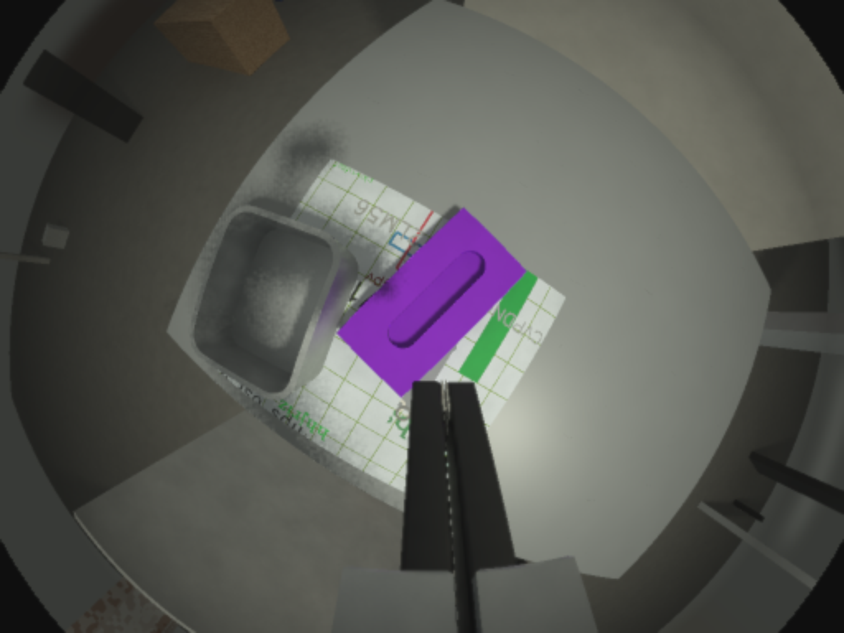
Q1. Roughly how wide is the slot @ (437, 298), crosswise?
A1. Around 2.6 centimeters

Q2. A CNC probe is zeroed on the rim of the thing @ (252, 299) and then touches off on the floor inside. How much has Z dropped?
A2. Around 5.9 centimeters

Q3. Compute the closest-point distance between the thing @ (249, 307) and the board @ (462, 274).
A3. Around 0.4 centimeters

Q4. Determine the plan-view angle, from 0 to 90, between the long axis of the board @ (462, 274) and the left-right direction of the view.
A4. Around 45°

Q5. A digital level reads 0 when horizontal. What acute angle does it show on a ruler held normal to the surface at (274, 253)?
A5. Around 90°

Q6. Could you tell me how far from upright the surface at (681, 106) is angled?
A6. Around 0°

